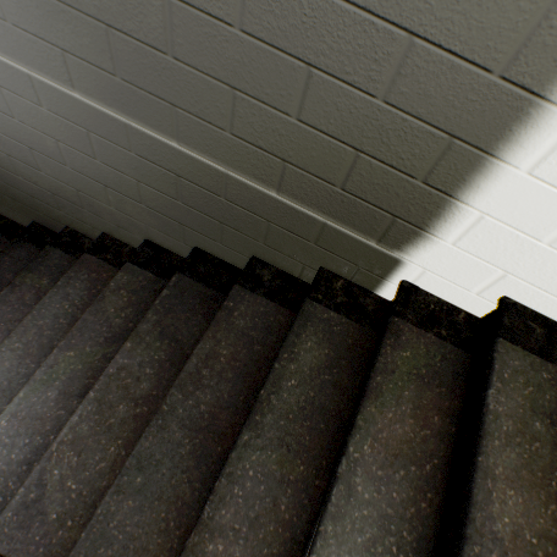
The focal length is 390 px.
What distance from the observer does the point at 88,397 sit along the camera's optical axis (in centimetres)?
159

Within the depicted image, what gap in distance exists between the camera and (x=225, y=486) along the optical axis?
3.97 ft

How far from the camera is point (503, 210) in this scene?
41.5 inches

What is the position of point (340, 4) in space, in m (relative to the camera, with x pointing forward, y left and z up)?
(0.84, -0.14, 0.59)

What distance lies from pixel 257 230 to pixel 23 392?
1.21m

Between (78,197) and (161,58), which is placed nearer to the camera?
(161,58)

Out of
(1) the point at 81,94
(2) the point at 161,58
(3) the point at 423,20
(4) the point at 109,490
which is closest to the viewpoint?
(3) the point at 423,20

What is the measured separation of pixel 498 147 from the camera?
0.92m

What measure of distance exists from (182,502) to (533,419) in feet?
3.74

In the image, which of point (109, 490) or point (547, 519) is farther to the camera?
point (109, 490)

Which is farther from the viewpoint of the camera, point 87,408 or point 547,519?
point 87,408

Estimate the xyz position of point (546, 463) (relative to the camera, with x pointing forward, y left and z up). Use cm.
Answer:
(105, -75, -52)

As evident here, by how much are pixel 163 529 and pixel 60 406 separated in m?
0.75

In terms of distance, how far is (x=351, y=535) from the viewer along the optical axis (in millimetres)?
1051

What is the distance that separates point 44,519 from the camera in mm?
1385

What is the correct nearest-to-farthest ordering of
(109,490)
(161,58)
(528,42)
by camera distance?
(528,42)
(161,58)
(109,490)

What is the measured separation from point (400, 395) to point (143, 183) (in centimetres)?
135

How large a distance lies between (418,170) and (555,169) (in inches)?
12.7

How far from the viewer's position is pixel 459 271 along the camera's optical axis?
4.31 ft

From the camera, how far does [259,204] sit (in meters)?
1.50

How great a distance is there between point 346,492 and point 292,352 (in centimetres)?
50

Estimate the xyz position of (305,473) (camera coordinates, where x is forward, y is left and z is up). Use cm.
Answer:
(126, -9, -63)

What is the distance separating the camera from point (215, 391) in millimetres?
1506
